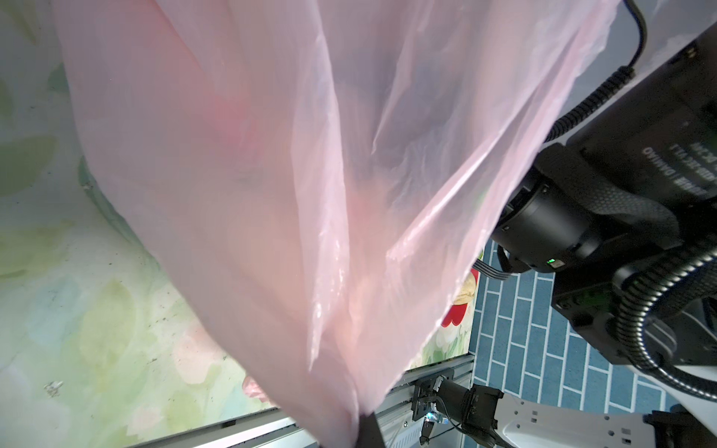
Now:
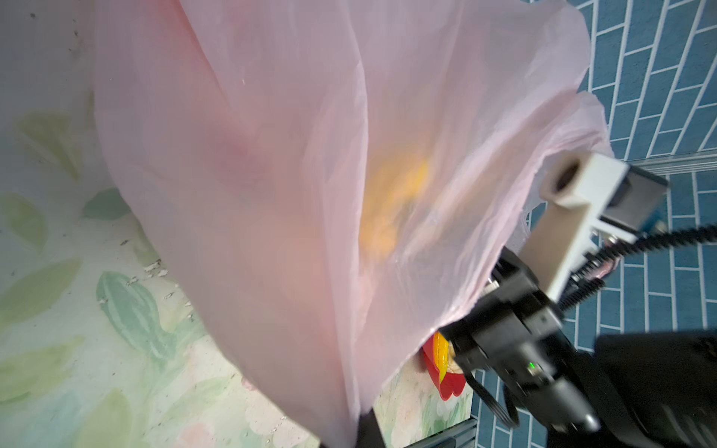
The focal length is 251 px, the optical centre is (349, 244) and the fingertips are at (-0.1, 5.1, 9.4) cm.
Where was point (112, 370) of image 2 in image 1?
[108, 260]
